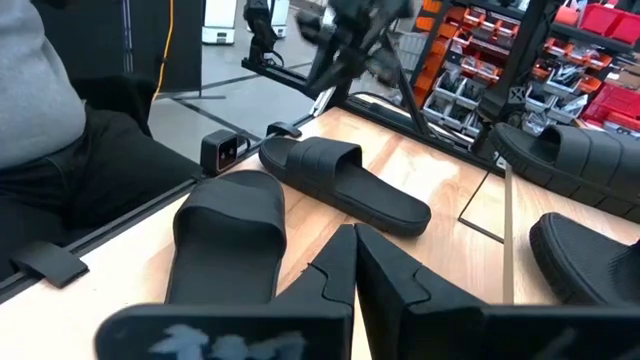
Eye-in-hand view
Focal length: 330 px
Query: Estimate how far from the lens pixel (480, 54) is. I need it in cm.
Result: 203.0 cm
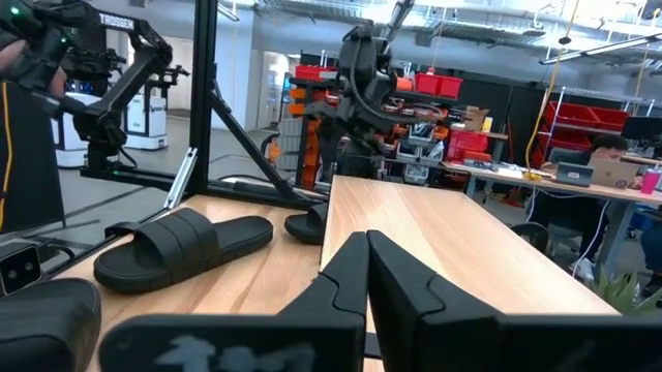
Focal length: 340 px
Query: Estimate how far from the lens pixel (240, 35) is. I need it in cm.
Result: 469.0 cm
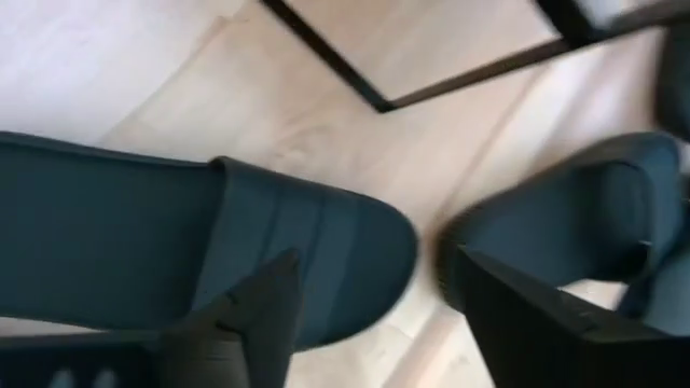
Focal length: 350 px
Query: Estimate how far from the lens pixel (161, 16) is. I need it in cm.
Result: 19.1 cm
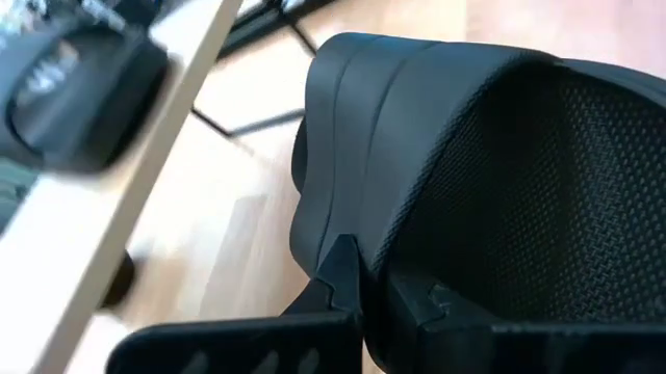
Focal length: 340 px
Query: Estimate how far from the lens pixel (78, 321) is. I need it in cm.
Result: 15.7 cm
